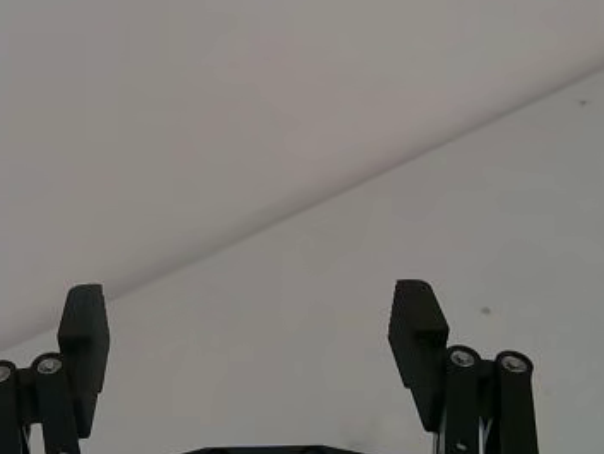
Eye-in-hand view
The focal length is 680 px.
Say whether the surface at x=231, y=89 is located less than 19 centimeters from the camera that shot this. nope
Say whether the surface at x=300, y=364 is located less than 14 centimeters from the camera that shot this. nope
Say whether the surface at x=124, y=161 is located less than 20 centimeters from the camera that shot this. nope
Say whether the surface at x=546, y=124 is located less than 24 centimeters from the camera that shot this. nope
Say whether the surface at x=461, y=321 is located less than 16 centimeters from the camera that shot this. nope
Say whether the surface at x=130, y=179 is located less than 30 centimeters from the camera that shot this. nope
